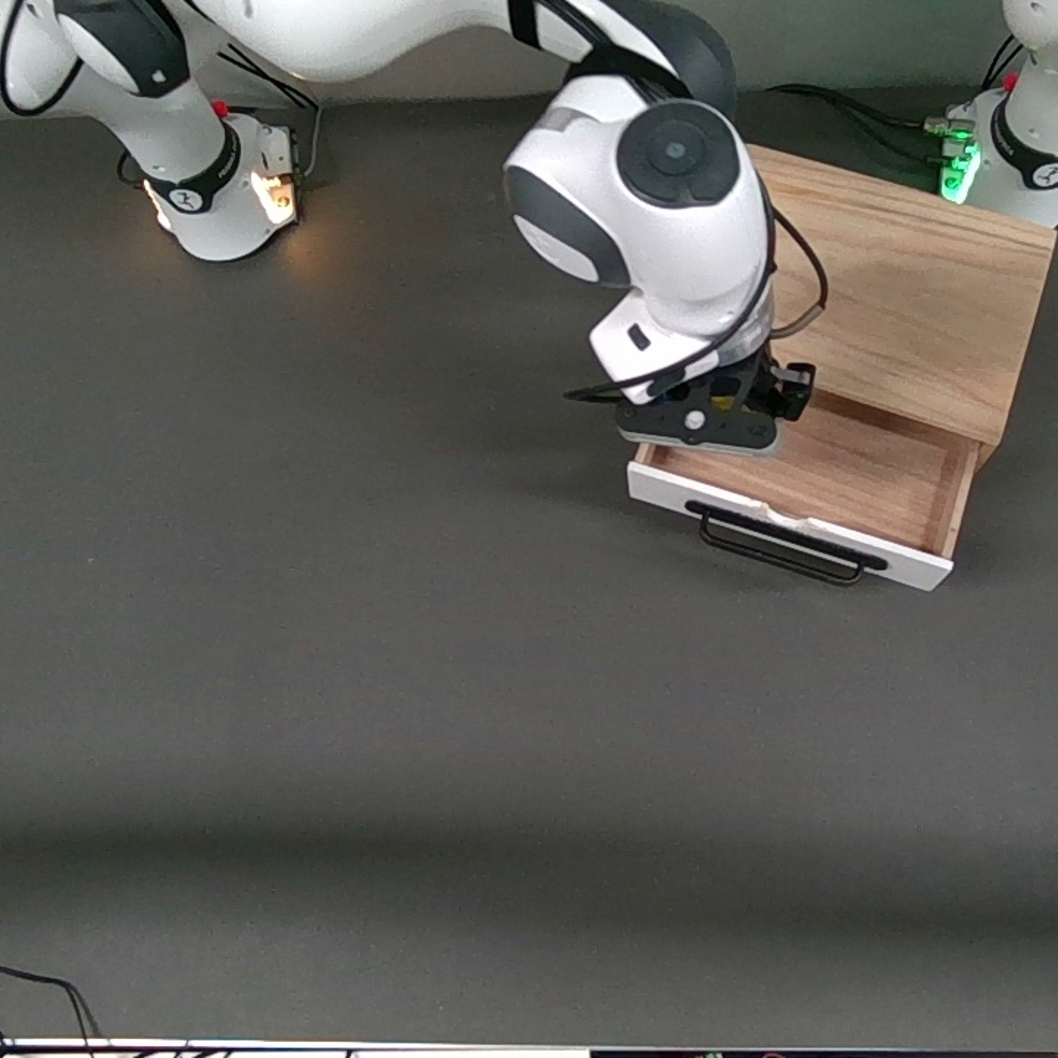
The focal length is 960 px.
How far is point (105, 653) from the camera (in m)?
1.08
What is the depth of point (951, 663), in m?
1.04
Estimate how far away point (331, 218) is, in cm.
128.5
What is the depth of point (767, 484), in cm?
99.1
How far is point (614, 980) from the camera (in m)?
0.95
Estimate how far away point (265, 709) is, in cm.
105.7
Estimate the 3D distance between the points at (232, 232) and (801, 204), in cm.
71.9
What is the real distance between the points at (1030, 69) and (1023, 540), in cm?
51.3
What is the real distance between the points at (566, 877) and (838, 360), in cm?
59.1
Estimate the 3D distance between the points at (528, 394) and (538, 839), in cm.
52.3
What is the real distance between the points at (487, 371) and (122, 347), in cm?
47.4
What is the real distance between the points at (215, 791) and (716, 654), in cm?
55.7
